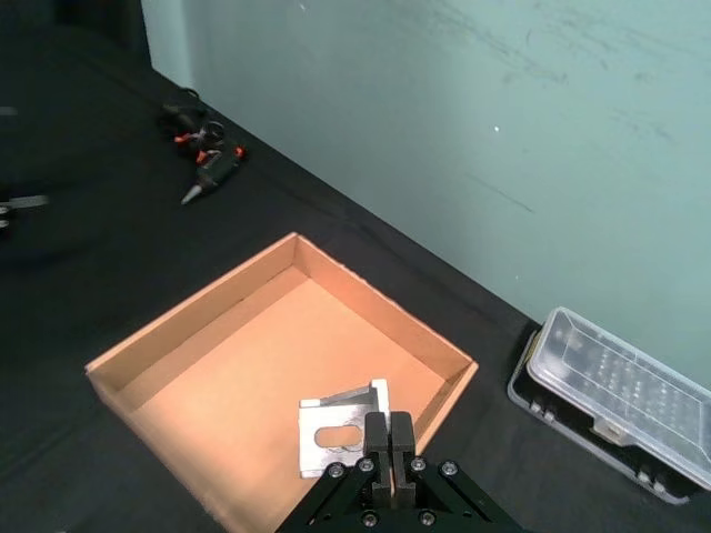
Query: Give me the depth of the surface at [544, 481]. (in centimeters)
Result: From the lens, the surface at [544, 481] is about 34 centimeters away.
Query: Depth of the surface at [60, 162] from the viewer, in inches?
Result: Seen from the camera, the surface at [60, 162] lies at a depth of 18 inches.
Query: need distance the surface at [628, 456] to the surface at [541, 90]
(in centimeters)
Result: Measured in 3D, the distance from the surface at [628, 456] to the surface at [541, 90] is 46 centimeters.
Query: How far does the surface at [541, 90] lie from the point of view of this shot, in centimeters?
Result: Relative to the camera, the surface at [541, 90] sits at a depth of 58 centimeters.
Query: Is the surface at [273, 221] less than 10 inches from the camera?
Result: No.
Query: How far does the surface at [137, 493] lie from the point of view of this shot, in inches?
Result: Seen from the camera, the surface at [137, 493] lies at a depth of 11 inches.
